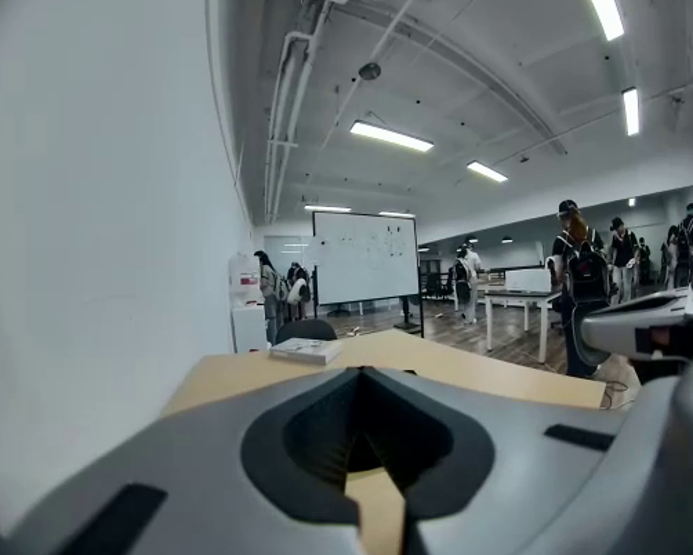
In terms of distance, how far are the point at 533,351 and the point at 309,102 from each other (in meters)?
4.339

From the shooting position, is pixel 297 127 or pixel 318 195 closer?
pixel 297 127

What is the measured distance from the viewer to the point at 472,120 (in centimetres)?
255.1

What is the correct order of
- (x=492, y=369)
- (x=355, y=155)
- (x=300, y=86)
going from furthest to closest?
(x=355, y=155) > (x=300, y=86) > (x=492, y=369)

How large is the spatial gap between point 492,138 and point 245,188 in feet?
14.415

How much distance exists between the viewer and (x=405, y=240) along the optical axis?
2.186m

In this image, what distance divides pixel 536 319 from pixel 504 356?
6.267 feet

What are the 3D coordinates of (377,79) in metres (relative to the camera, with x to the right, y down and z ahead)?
(0.368, -2.509, 1.987)

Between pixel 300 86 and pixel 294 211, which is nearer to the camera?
pixel 300 86

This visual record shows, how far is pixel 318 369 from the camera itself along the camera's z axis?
0.693 meters

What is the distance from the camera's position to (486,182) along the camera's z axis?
4.195 m

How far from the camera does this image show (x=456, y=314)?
4.303 m

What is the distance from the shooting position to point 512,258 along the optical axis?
4.339m

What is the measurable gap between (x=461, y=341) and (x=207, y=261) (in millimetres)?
3093

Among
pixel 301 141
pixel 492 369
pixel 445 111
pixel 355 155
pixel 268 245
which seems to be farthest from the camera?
pixel 268 245

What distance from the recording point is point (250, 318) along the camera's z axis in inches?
67.84

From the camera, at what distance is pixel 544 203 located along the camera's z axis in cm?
316.0

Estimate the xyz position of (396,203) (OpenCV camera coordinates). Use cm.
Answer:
(137.5, -202.8, 538.9)

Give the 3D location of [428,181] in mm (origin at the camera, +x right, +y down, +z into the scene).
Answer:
(2099, -2465, 4794)

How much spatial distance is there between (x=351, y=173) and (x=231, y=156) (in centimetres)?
344.6

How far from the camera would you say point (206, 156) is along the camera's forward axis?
91.8 cm

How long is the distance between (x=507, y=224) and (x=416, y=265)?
11.643ft

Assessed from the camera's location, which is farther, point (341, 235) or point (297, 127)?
point (297, 127)
